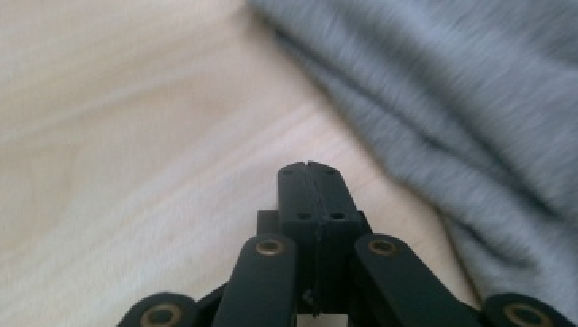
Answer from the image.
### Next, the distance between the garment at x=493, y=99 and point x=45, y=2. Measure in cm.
approximately 16.7cm

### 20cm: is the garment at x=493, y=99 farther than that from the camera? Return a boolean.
false

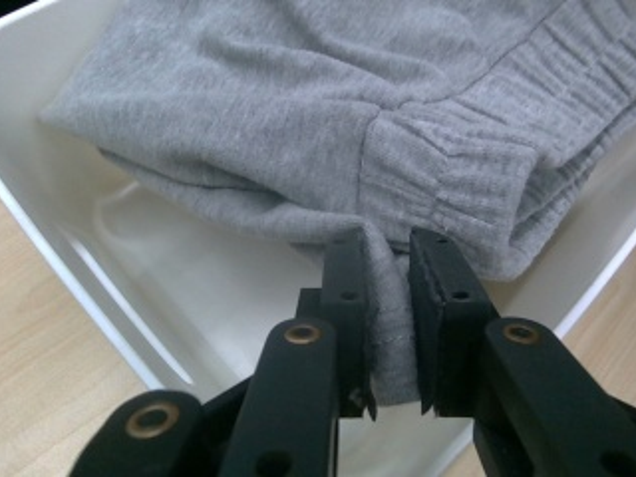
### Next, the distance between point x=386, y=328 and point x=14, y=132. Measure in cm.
approximately 15.8cm

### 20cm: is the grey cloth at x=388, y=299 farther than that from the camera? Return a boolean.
false

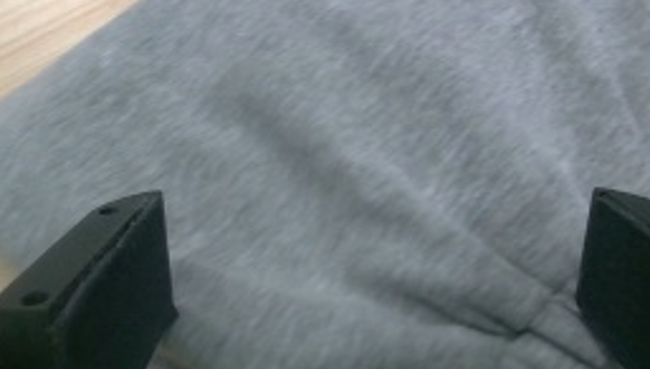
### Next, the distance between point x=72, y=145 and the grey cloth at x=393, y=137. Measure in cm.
approximately 6.5cm

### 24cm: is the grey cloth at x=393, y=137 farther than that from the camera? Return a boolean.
false

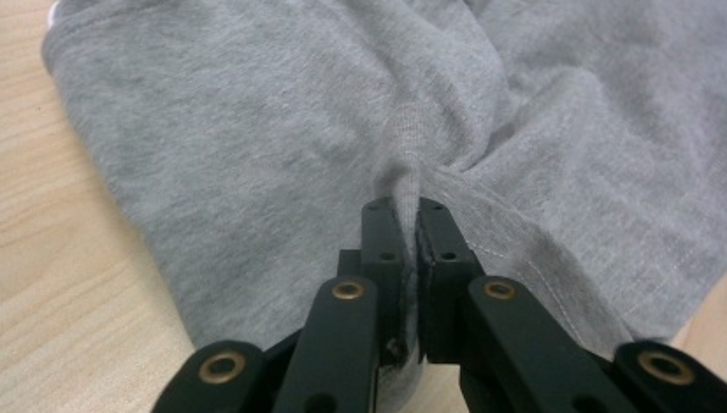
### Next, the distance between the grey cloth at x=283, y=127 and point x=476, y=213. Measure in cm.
approximately 7.5cm

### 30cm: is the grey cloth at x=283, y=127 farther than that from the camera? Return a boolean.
false

